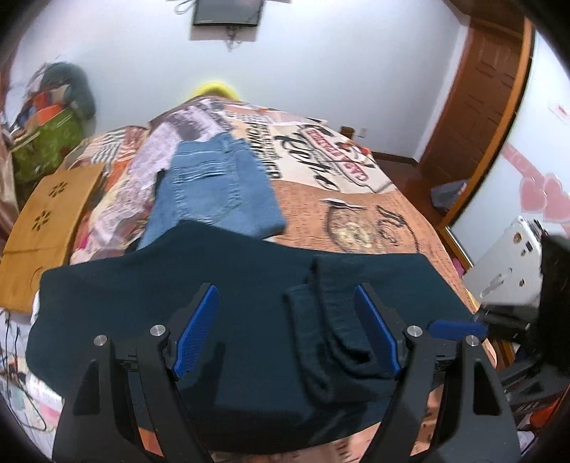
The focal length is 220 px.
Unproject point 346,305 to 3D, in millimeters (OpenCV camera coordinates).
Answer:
(63, 78, 213)

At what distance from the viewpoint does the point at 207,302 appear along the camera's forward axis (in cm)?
9.8

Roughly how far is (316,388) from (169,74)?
5.083ft

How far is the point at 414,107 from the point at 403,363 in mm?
2331

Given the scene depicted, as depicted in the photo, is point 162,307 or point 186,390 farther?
point 162,307

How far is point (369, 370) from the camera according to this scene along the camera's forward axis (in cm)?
16.1

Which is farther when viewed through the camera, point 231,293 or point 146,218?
point 146,218

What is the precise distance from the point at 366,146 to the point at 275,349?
2.054 m

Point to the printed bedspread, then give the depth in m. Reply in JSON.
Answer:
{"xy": [356, 199], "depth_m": 0.468}

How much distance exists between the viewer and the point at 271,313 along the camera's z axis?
0.664 feet

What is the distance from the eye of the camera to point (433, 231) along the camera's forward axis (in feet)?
1.503

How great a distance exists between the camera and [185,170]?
37.0cm

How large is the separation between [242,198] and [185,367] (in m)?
0.283

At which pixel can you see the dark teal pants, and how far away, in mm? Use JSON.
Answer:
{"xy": [228, 285], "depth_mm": 217}

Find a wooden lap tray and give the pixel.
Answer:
(46,210)

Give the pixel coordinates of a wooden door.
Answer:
[477,106]

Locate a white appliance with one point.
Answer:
[505, 259]

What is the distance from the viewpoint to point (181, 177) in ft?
1.176

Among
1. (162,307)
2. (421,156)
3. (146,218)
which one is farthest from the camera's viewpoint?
(421,156)

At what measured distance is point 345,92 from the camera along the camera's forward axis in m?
1.403

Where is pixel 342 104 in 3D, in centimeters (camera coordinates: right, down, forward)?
(44.9, -98.9, 148.2)

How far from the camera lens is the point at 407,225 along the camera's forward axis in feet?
1.393
